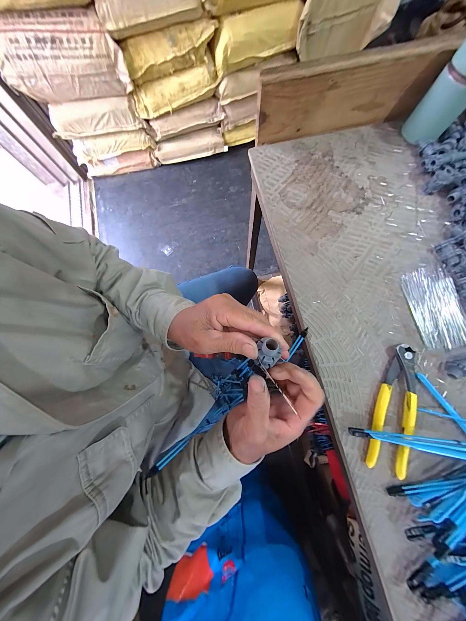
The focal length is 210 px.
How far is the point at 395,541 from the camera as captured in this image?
0.823 feet

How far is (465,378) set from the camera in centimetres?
29.2

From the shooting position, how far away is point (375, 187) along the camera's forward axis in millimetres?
364

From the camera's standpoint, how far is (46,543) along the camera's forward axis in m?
0.15

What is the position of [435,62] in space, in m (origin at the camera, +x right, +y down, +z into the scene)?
(0.306, -0.374, 0.311)

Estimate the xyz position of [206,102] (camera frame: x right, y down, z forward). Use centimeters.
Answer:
(-13.4, -104.2, 103.3)

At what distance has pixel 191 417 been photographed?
43.5cm

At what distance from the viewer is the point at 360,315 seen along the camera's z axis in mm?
314

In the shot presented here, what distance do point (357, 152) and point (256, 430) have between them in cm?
48.9

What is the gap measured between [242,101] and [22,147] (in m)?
1.12

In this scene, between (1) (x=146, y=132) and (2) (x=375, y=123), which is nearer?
(2) (x=375, y=123)

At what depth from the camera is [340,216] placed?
35.2 cm

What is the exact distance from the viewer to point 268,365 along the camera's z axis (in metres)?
0.20

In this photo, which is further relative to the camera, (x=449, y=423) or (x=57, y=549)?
(x=449, y=423)

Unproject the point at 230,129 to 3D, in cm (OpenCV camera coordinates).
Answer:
(-1.4, -101.7, 115.7)

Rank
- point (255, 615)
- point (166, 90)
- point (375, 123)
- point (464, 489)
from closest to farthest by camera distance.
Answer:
point (464, 489) → point (255, 615) → point (375, 123) → point (166, 90)

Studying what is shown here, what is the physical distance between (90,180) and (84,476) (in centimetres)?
157.3

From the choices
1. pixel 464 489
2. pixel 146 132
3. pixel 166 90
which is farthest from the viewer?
pixel 146 132

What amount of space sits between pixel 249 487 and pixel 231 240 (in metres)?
1.12

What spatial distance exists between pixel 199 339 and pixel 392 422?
29.3 centimetres

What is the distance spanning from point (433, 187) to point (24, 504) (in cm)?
62.3

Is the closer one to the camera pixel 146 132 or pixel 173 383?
pixel 173 383

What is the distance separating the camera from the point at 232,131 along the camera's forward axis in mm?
1169
